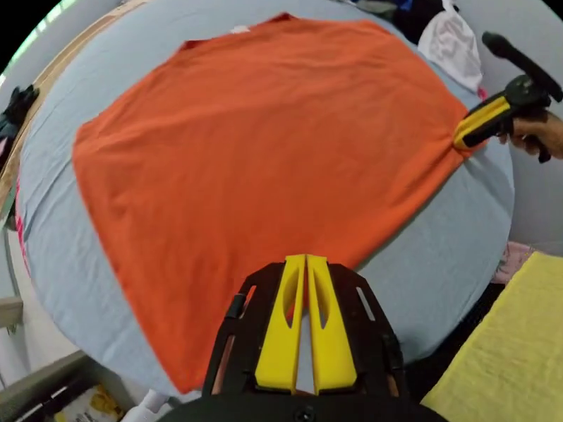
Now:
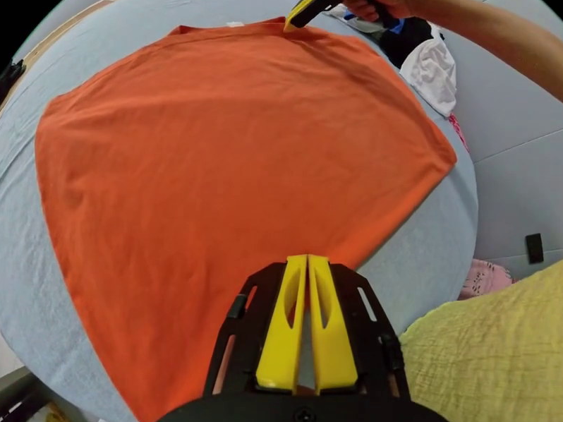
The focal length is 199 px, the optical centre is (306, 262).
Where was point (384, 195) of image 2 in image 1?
[400, 182]
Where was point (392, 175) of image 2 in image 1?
[409, 161]
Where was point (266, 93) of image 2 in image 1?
[274, 96]
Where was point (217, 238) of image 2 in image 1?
[238, 235]
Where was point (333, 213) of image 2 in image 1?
[345, 205]
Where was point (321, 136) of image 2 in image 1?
[331, 131]
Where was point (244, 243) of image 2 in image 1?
[261, 239]
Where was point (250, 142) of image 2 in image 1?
[262, 146]
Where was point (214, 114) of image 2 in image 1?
[227, 125]
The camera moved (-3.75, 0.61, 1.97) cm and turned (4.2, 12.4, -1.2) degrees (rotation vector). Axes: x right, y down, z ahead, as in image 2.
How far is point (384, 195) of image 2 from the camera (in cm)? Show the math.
Same point in image 1: (400, 182)
Lens distortion: too large to triangulate
Depth ~ 29.1 cm
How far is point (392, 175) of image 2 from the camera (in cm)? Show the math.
Same point in image 1: (409, 161)
Lens distortion: too large to triangulate
Depth ~ 30.6 cm
